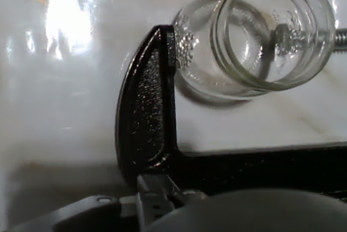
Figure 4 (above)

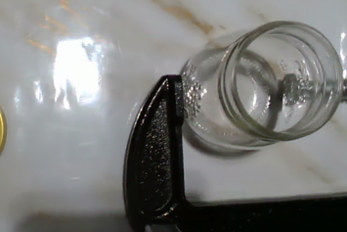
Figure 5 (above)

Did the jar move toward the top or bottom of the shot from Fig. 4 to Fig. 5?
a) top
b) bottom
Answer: b
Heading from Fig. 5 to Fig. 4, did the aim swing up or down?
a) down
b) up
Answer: a
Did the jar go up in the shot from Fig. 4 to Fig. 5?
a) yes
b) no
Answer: b
